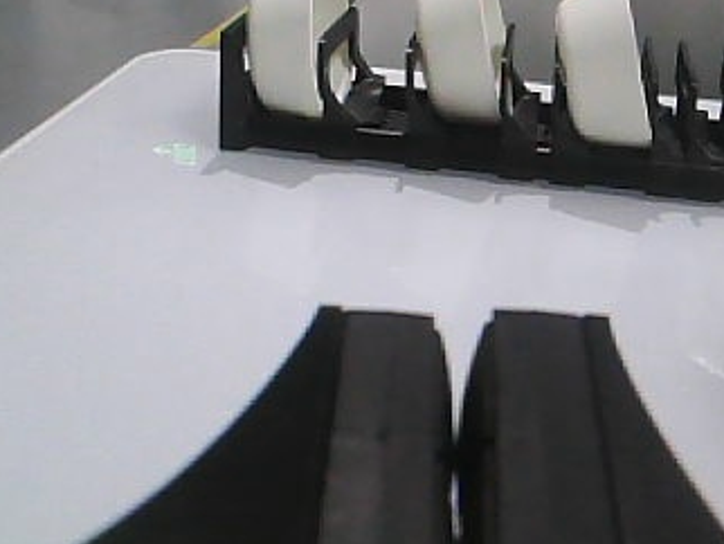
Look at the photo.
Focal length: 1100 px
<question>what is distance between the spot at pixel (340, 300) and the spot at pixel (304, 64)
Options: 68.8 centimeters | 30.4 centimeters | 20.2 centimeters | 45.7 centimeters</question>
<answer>20.2 centimeters</answer>
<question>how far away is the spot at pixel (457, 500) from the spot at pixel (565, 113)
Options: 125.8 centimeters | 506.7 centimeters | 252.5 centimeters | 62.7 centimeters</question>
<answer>62.7 centimeters</answer>
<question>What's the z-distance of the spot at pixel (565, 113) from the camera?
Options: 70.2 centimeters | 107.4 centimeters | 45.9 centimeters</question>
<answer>70.2 centimeters</answer>
